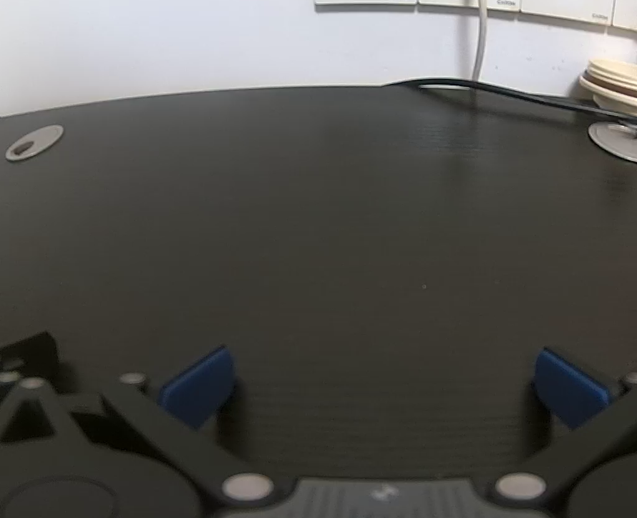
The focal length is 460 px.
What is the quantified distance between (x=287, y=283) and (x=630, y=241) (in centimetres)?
17.5

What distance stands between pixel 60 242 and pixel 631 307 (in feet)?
0.955

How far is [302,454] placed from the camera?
13.9cm

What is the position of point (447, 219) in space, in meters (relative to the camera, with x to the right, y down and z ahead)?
(0.064, -0.019, 0.225)

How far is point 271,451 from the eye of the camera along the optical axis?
0.140 meters

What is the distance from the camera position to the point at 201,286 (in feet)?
0.655

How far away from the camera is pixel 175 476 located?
6.0 centimetres

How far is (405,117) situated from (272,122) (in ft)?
0.313

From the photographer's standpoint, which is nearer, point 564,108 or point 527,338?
point 527,338

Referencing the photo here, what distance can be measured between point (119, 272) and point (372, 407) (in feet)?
0.447

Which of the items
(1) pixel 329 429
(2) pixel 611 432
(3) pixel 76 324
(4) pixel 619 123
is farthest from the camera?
(4) pixel 619 123

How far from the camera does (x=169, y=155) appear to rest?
0.297 metres

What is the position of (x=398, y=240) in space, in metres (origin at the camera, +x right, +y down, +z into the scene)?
(0.037, -0.009, 0.216)

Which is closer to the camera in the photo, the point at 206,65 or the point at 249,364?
the point at 249,364

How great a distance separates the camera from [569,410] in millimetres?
100

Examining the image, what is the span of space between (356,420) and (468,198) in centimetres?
14.2

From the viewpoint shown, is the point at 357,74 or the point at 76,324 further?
the point at 357,74

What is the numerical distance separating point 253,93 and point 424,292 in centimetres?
25.5

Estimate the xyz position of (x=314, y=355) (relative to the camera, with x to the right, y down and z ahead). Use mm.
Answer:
(-2, 35, 169)

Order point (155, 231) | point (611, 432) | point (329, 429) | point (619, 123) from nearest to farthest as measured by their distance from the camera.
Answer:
point (611, 432) < point (329, 429) < point (155, 231) < point (619, 123)

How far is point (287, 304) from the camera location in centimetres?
18.9

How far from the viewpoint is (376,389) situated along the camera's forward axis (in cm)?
15.6

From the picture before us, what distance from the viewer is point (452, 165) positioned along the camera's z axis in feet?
0.868
